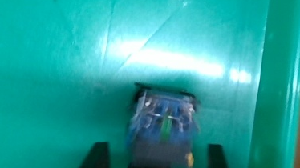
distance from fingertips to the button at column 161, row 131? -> 0.018 metres
